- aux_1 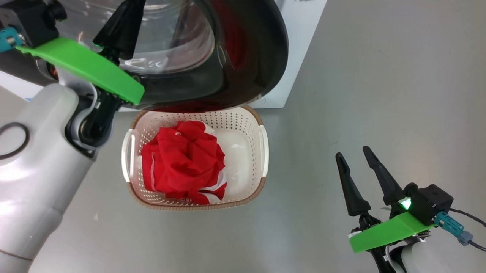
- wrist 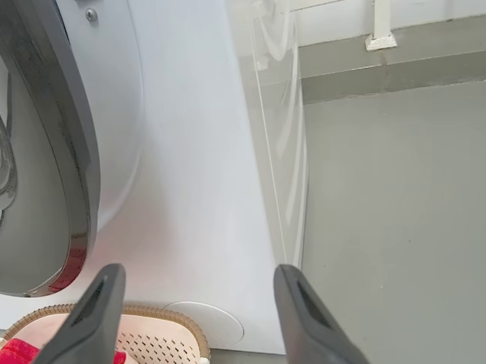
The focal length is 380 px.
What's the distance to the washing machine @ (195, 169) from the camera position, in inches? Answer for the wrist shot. That's 13.1 inches.
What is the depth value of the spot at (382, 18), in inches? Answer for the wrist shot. Close to 42.6 inches.
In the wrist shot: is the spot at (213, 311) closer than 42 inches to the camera yes
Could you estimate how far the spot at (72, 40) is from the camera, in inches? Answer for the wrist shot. Approximately 11.7 inches.
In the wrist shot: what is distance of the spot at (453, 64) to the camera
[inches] About 39.4 inches from the camera.
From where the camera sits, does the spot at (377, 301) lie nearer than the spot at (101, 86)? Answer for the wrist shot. no
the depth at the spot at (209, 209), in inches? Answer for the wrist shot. The camera is 14.2 inches from the spot at (209, 209).
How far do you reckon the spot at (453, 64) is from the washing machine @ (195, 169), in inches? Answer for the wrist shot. They're about 35.6 inches apart.
